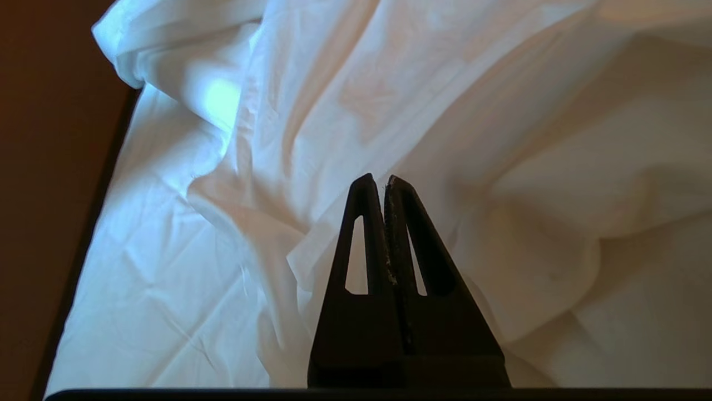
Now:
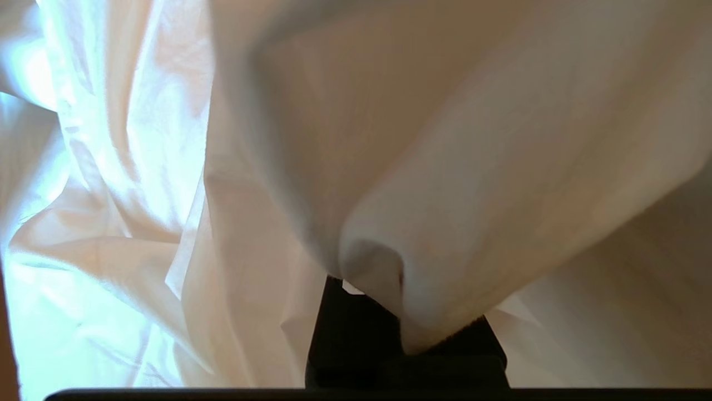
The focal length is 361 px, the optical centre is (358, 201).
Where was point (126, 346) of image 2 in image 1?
[179, 321]
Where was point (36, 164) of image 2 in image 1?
[163, 151]
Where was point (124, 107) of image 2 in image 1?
[298, 126]
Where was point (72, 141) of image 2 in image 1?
[239, 138]
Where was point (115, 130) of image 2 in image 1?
[284, 139]
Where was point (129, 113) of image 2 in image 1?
[301, 131]
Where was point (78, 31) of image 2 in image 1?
[283, 68]
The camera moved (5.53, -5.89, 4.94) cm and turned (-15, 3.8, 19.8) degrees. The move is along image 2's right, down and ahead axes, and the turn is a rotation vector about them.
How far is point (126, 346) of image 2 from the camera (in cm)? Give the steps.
Same point in image 1: (179, 321)
Lens distortion: small
With the camera's turn undone = (179, 321) rotated by (15, -3.8, -19.8) degrees = (197, 281)
Disparity in x = 197 − 126 = 71 px
Pixels from centre = 197 − 358 = -161 px
Depth = (focal length × move right − pixels from centre × move ahead) ÷ disparity = (361 × 5.53 − (-161) × 4.94) ÷ 71 = (1996.33 − (-795.34)) ÷ 71 = 2791.67 ÷ 71 = 39.3 cm
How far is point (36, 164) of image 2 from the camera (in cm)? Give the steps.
Same point in image 1: (163, 151)
Lens distortion: small
With the camera's turn undone = (163, 151) rotated by (15, -3.8, -19.8) degrees = (98, 129)
Disparity in x = 98 − 36 = 62 px
Pixels from centre = 98 − 358 = -260 px
Depth = (focal length × move right − pixels from centre × move ahead) ÷ disparity = (361 × 5.53 − (-260) × 4.94) ÷ 62 = (1996.33 − (-1284.4)) ÷ 62 = 3280.73 ÷ 62 = 52.9 cm
